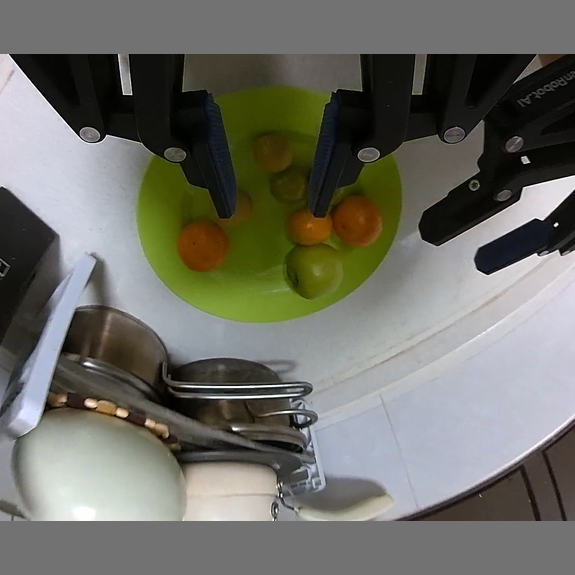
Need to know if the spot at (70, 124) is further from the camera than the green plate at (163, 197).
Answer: No
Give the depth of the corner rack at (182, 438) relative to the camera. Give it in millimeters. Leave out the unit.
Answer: 235
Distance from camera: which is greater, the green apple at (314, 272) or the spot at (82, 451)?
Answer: green apple at (314, 272)
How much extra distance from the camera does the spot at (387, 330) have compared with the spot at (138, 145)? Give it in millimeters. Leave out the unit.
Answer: 213
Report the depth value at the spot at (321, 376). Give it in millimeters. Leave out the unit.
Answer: 444
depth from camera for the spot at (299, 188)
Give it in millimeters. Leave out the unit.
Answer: 202
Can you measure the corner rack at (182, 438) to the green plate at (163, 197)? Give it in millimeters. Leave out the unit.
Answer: 214
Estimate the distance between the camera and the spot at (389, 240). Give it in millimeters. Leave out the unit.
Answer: 259
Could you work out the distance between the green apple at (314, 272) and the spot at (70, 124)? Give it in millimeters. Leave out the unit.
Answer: 202
